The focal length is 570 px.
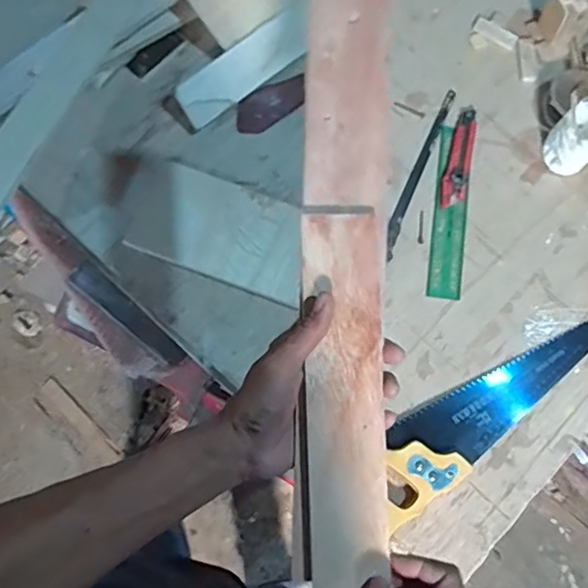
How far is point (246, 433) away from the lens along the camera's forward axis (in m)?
0.386

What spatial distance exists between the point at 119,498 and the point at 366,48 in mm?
375

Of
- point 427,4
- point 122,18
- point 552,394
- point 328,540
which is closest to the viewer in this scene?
point 328,540

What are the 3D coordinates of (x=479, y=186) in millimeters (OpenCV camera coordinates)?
(261, -148, 798)

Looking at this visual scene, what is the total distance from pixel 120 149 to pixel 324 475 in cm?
60.2

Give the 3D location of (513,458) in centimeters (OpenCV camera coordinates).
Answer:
(28.1, 21.2, 70.1)

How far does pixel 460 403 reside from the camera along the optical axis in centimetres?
71.6

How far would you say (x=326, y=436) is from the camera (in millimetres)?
407

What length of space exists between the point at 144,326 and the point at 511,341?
0.517m

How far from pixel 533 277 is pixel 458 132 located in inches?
9.18

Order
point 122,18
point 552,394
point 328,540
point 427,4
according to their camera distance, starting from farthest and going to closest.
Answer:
point 427,4 > point 122,18 > point 552,394 > point 328,540

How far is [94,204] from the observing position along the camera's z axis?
81.2 cm

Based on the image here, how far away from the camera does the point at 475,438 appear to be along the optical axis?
69.9 cm

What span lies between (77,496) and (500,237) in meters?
0.626

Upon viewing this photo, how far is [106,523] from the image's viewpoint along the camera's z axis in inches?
14.55

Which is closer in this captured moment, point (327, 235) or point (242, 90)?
point (327, 235)

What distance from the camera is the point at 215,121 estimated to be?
0.831 metres

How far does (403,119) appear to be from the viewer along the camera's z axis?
2.725ft

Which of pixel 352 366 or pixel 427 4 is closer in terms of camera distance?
pixel 352 366

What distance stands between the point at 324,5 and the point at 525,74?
52.3 centimetres

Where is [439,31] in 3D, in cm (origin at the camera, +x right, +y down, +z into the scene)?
(21.8, -38.6, 87.0)

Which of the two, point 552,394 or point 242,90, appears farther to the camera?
point 242,90

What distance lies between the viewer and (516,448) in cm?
70.5
